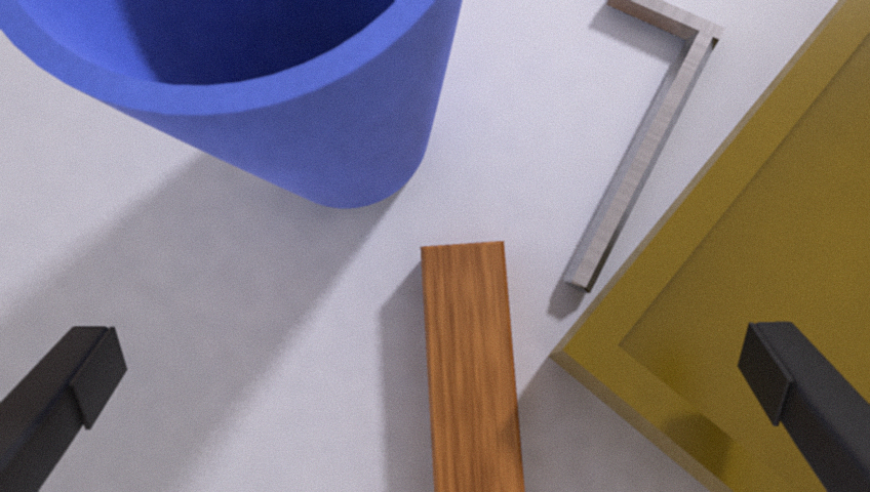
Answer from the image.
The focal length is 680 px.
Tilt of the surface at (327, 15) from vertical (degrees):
9°
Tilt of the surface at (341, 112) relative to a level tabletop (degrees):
83°
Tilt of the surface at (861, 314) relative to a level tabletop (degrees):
0°
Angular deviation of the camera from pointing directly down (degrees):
12°
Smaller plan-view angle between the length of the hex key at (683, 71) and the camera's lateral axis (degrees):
61°
